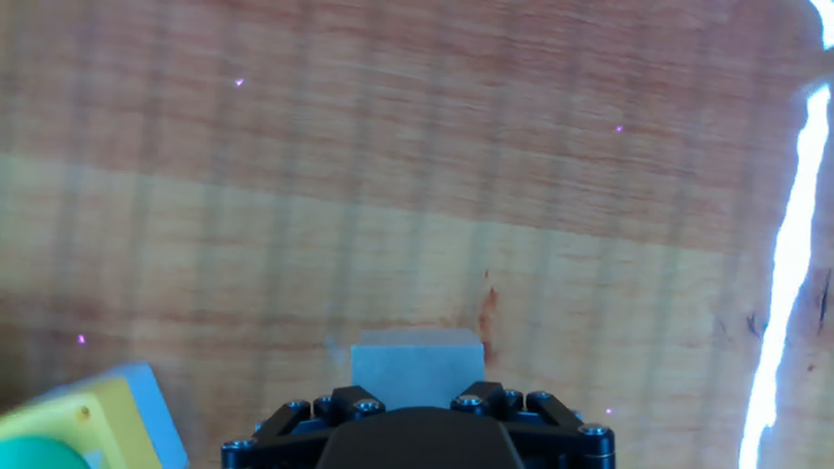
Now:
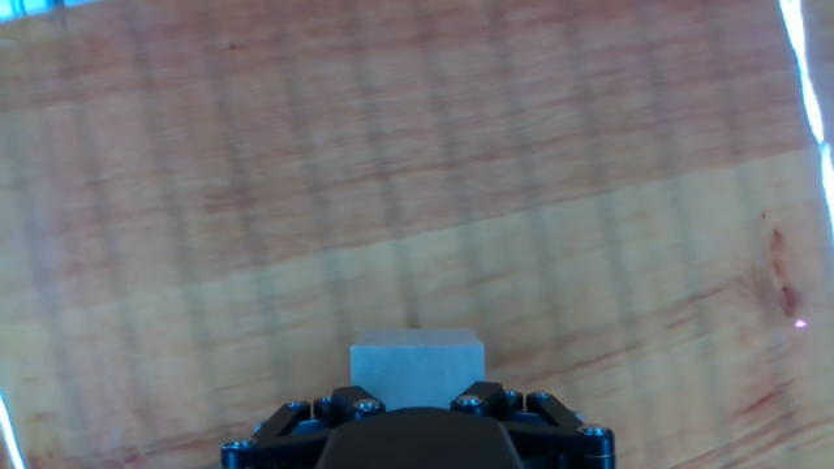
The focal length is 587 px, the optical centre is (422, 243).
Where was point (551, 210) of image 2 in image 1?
[300, 200]
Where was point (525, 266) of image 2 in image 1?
[258, 242]
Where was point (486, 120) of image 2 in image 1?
[268, 96]
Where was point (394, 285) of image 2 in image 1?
[126, 216]
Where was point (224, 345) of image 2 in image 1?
out of view
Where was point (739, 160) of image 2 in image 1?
[482, 218]
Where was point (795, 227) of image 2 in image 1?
[510, 294]
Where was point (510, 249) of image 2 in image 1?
[249, 221]
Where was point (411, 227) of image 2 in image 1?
[162, 167]
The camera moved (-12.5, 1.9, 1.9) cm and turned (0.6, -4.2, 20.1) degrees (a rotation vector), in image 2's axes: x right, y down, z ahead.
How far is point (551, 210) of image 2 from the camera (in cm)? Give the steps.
Same point in image 1: (300, 200)
Lens distortion: small
With the camera's turn undone = (300, 200) rotated by (-0.6, 4.2, -20.1) degrees = (337, 243)
Parallax in x = 337 - 551 = -214 px
Pixels from centre = 337 - 422 = -85 px
Depth = (focal length * move right - pixels from centre * move ahead) / parallax = (587 * (-12.5) - (-85) * 1.9) / (-214) = (-7337.5 - (-161.5)) / (-214) = -7176 / (-214) = 33.5 cm
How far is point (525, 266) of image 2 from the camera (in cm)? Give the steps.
Same point in image 1: (258, 242)
Lens distortion: small
With the camera's turn undone = (258, 242) rotated by (-0.6, 4.2, -20.1) degrees = (313, 296)
Parallax in x = 313 - 525 = -212 px
Pixels from centre = 313 - 422 = -109 px
Depth = (focal length * move right - pixels from centre * move ahead) / parallax = (587 * (-12.5) - (-109) * 1.9) / (-212) = (-7337.5 - (-207.1)) / (-212) = -7130.4 / (-212) = 33.6 cm
